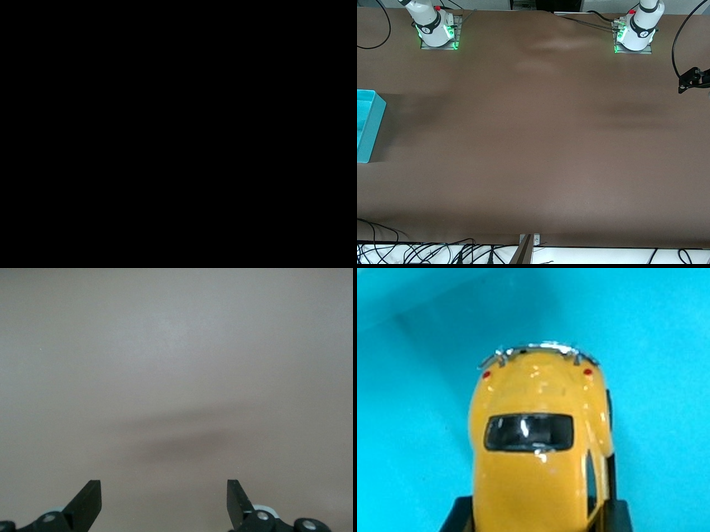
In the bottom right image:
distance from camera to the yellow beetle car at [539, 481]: 5.7 inches.
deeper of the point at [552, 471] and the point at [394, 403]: The point at [394, 403].
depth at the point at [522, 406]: 5.8 inches.
